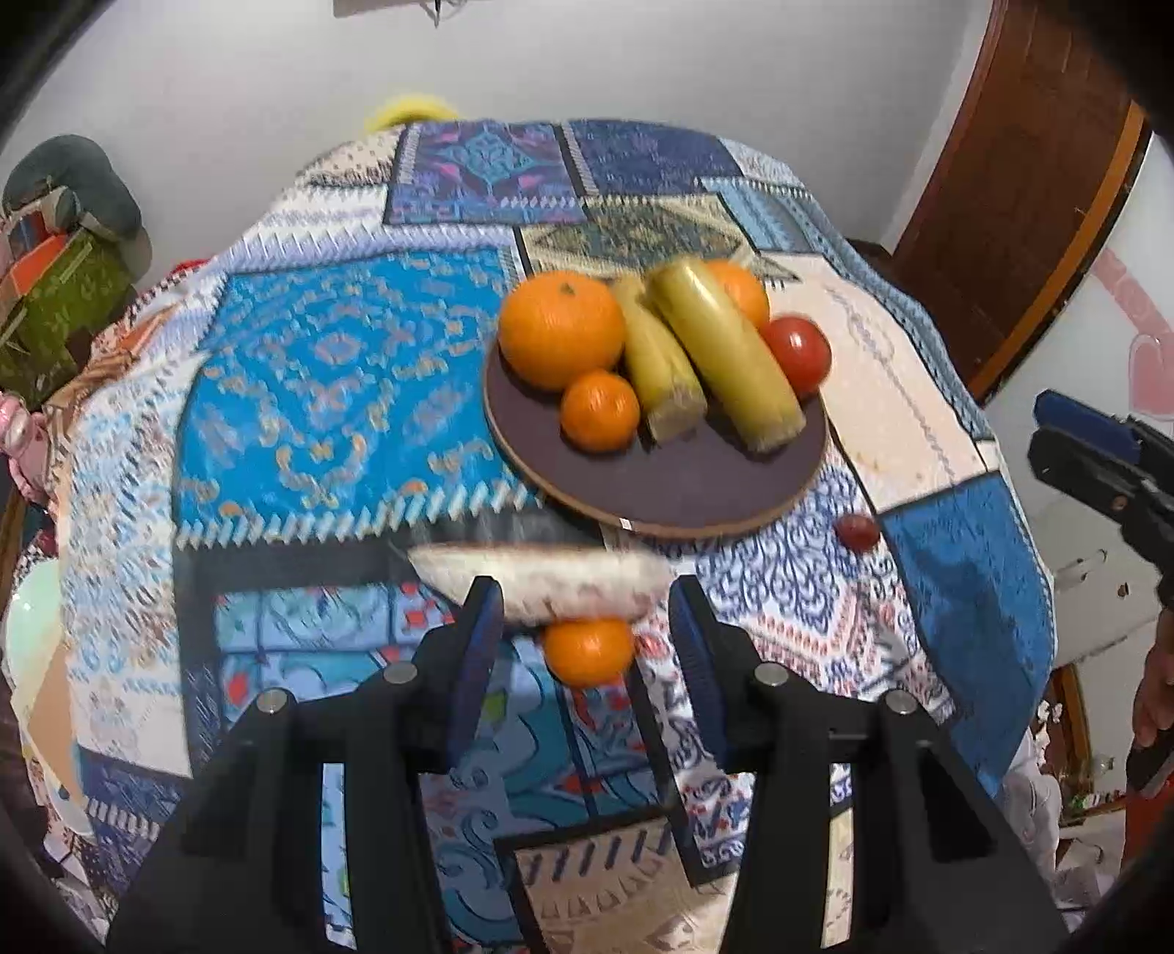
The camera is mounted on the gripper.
If the patchwork cloth at pixel (295, 428) slid sideways at a constant speed, which way, left or right, would get it out of the photo sooner?
=> left
If a vertical line swept across the image from left to right, which would it hit last: the small orange at pixel (601, 405) or the tomato at pixel (797, 343)?
=> the tomato
Taking x as the pixel column, increasing rightward, which object would argmax over x return: the tomato at pixel (797, 343) or the small orange at pixel (601, 405)?
=> the tomato
Which half of a non-mirrored copy of this photo contains the part of the patchwork cloth at pixel (295, 428), right or left?
=> left
